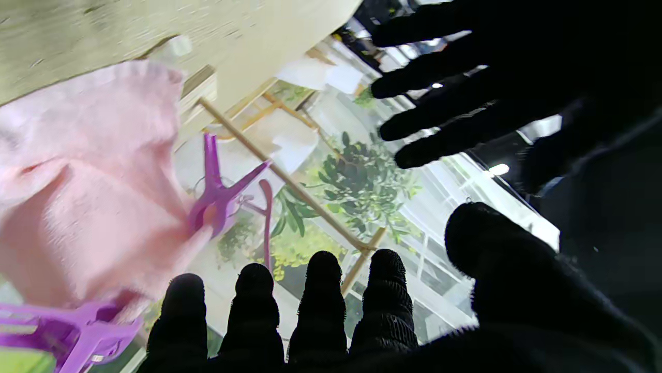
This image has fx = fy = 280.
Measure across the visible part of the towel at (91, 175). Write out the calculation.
Real size ≈ 20.8 cm
Edge pixels: (74, 77), (114, 301)
Size in pixels = sqrt((114 - 74)^2 + (301 - 77)^2) = 228 px
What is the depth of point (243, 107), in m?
0.66
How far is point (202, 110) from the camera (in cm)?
46.3
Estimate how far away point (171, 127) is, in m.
0.39
